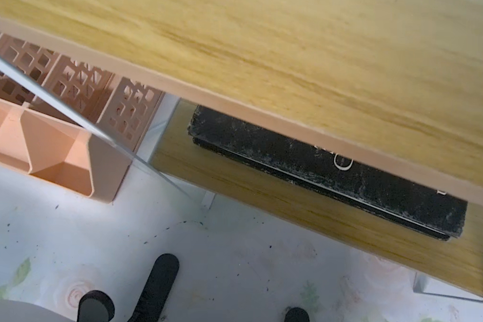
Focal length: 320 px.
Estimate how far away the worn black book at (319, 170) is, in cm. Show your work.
Actual size ≈ 21.5 cm
Endpoints: (191, 122), (463, 224)
Apparent size = sqrt((463 - 191)^2 + (224 - 122)^2) = 290 px
Depth = focal length * actual size / apparent size = 320 * 21.5 / 290 = 23.7 cm
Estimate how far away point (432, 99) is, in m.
0.091
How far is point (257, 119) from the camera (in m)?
0.096
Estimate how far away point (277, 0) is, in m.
0.100
